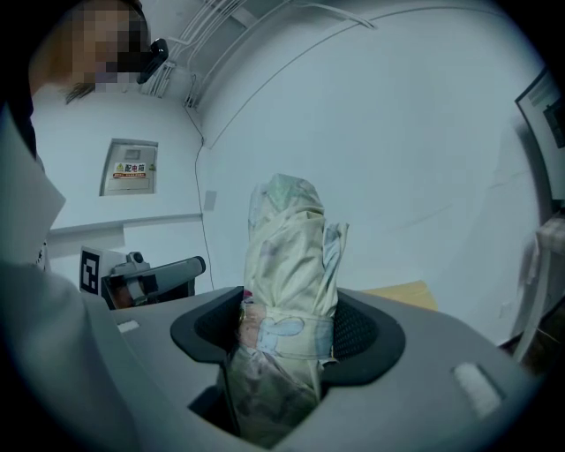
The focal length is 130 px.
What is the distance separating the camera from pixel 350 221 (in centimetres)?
52.4

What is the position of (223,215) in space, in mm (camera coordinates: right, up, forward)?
(-510, 62, 1064)

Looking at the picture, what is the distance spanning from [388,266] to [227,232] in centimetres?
108.8

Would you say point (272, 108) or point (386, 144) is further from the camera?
point (272, 108)

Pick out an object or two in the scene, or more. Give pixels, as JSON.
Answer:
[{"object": "umbrella", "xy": [287, 257]}]

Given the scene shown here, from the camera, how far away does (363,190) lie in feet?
1.58

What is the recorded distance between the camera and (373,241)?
47.5 cm

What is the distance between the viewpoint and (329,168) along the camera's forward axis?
1.814 feet

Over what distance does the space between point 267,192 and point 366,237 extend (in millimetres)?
528

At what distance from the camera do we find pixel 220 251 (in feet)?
3.81

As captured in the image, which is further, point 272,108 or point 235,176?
point 235,176

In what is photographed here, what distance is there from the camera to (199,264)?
0.15 meters

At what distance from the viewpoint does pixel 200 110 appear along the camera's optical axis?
1.23m

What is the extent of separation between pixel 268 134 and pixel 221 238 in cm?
92.3

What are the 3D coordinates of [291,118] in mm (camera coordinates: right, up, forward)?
(41, 578, 626)

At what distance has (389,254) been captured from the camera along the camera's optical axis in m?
0.44

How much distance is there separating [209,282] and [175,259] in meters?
0.35

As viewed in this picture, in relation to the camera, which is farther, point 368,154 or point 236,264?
point 236,264
